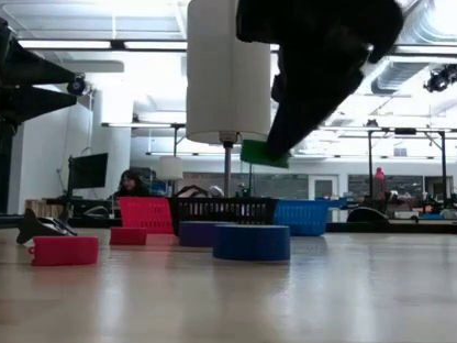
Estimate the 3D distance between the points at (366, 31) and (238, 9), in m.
0.115
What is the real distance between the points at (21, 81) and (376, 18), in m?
0.371
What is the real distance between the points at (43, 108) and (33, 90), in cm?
3.0
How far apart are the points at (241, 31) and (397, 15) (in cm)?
14.2
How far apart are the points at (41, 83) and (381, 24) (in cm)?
36.9
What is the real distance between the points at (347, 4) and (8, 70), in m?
0.358
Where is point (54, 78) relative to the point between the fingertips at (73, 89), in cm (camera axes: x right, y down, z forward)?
-0.5, -0.3, -3.7
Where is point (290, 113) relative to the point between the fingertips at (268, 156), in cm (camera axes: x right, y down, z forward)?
1.5, -3.1, -1.6
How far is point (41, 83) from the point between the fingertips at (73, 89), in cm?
4.5
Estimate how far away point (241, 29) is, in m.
0.302
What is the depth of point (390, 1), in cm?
19.8
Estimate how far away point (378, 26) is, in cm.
19.7
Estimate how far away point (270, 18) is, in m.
0.278
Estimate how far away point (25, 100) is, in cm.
45.4
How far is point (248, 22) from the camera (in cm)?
29.0
